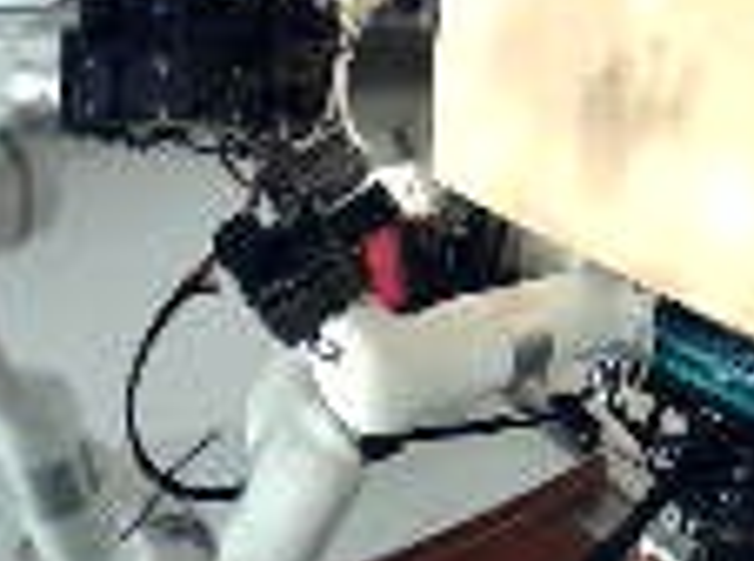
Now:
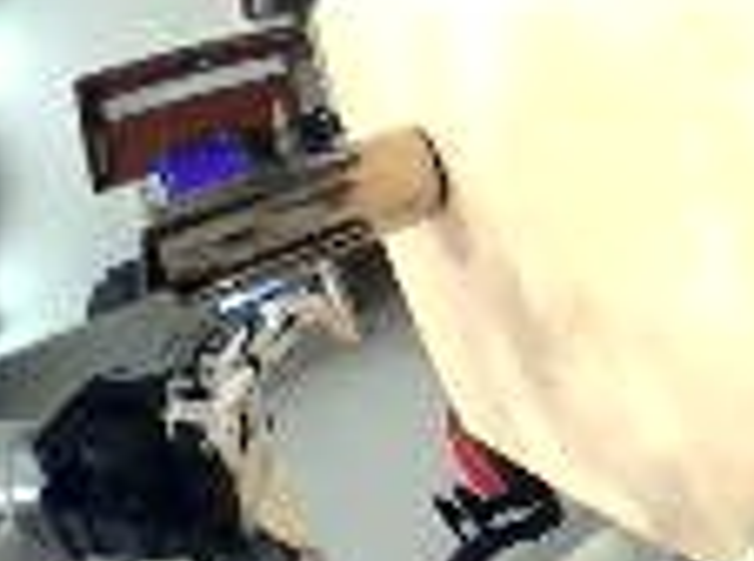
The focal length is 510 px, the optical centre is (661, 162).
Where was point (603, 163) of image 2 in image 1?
out of view
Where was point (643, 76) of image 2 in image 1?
out of view
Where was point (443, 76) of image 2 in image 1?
out of view
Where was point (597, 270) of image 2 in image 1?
out of view
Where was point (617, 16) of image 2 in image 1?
out of view
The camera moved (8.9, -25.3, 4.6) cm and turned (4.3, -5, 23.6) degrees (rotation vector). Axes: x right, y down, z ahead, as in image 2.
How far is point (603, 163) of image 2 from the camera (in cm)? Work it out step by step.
Same point in image 1: out of view, so can't triangulate
Depth by eye ≈ 32.4 cm
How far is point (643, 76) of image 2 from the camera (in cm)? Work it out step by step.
Same point in image 1: out of view, so can't triangulate
Depth by eye ≈ 28.1 cm
